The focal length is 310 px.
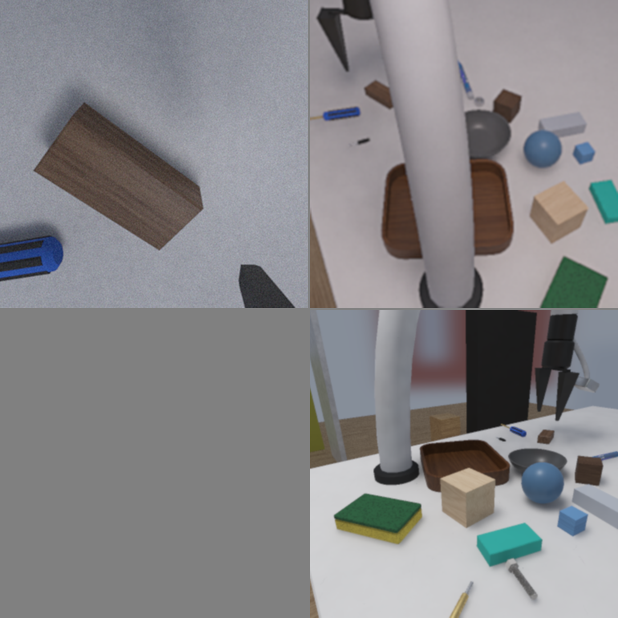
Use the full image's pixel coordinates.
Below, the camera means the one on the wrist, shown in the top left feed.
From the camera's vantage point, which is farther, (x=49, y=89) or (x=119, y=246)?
(x=119, y=246)

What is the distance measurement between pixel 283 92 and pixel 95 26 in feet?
0.29

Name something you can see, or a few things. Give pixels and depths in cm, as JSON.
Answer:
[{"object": "block", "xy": [120, 178], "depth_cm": 13.7}]

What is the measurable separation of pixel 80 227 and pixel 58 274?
0.135 feet

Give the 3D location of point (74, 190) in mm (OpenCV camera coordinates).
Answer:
(-36, 17, 140)

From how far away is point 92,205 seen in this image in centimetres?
14.3

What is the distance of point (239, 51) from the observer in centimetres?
13.2

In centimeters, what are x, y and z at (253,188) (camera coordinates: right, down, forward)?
(5.2, 1.8, 16.1)

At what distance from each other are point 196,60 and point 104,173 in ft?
0.21

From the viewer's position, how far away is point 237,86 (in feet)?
0.46

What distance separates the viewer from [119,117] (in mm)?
147

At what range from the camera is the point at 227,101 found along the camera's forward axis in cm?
14.2

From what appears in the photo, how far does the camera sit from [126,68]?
5.42 inches

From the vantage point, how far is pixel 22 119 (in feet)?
0.49

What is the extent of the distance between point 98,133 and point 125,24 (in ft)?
0.15

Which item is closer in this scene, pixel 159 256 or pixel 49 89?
pixel 49 89

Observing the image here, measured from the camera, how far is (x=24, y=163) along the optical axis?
0.16 meters

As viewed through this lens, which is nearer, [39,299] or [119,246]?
[119,246]
